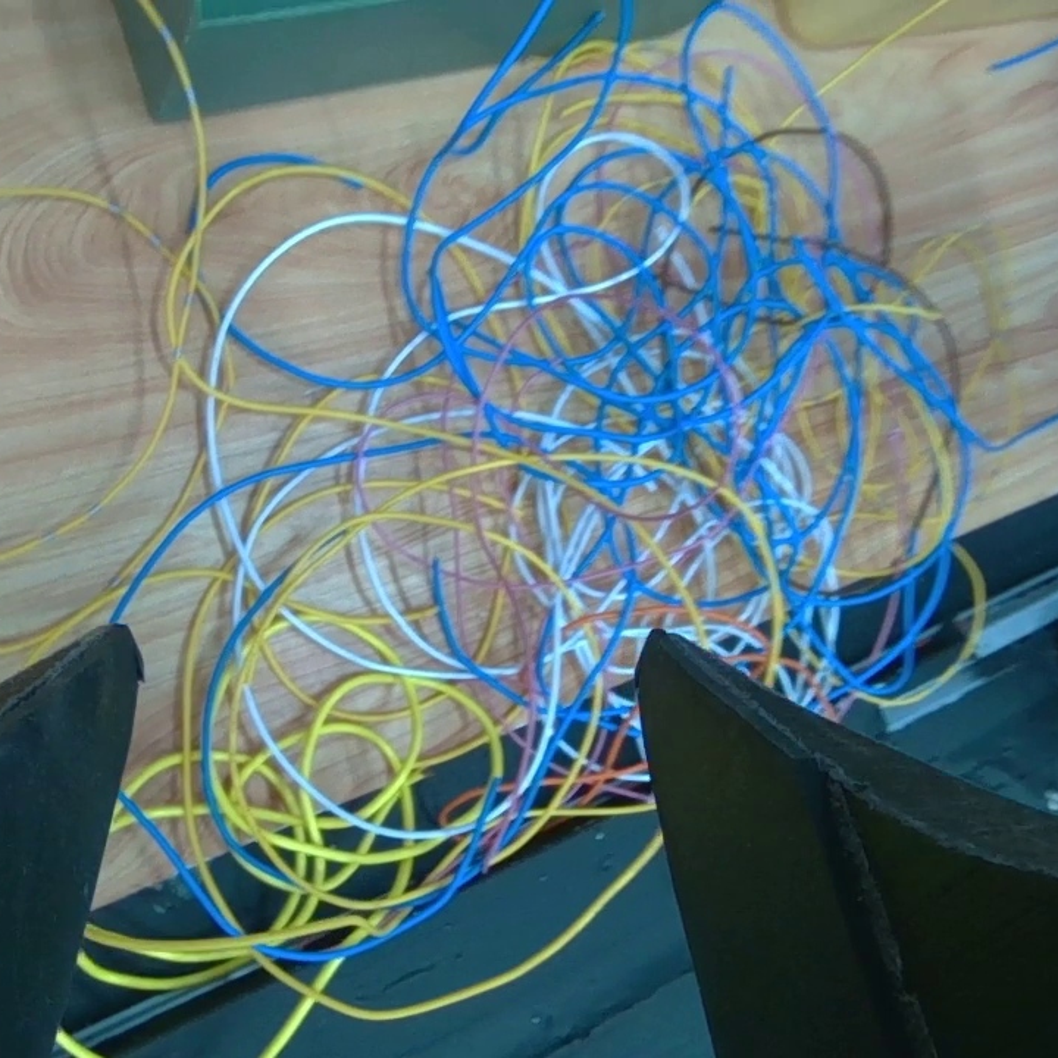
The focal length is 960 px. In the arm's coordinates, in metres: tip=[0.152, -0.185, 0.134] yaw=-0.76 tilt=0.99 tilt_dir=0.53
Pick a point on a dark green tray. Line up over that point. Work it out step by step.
Dark green tray: pixel (269, 49)
Where the gripper would land: (222, 628)
Gap right in the picture ~ 0.000 m
Gap up in the picture ~ 0.141 m
Picture right, in the arm's axes = (cos(yaw), sin(yaw)) = (cos(-0.76), sin(-0.76)) = (0.725, -0.689)
Picture up, in the arm's axes = (-sin(yaw), cos(yaw)) = (0.689, 0.725)
Move = gap right * picture right + gap up * picture up = 0.000 * (0.725, -0.689) + 0.141 * (0.689, 0.725) = (0.097, 0.102) m
Target = tip + move = (0.152, -0.185) + (0.097, 0.102) = (0.249, -0.083) m
Distance to move = sqrt(0.097**2 + 0.102**2) = 0.141 m
Lined up to begin with (within 0.02 m)? 0.141 >= 0.02, so no
